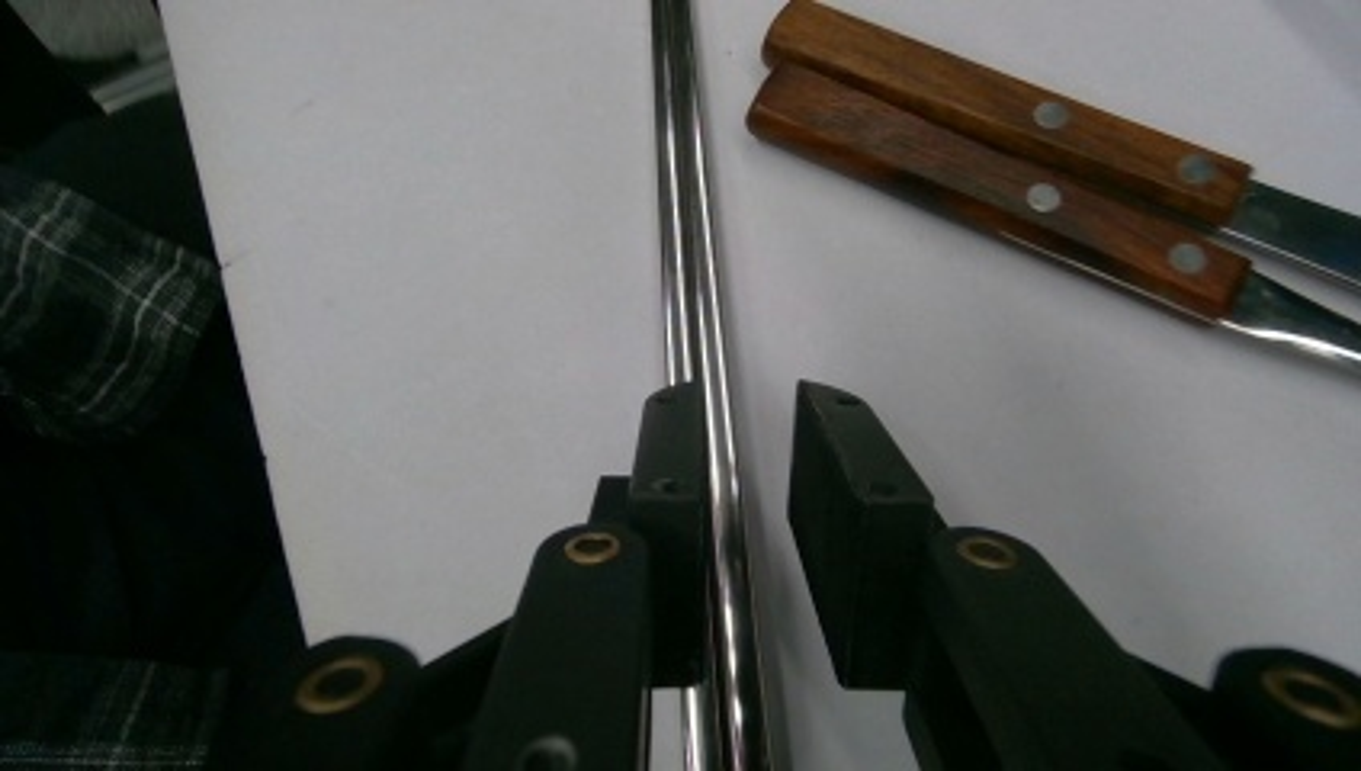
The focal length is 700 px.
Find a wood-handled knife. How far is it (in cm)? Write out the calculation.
Position in the image: (1022, 120)
Opposite edges: (1061, 167), (1084, 107)
Span in the image = √((1084 − 1061)² + (167 − 107)²) = 64 px
Real span ≈ 1.3 cm
Depth = focal length × real span ÷ span in the image = 700 × 1.3 ÷ 64 = 14.2 cm
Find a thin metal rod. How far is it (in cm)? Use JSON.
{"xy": [733, 701], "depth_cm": 9.7}
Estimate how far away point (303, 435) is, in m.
0.148
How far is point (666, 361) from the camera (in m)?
0.141
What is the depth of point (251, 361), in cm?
15.6
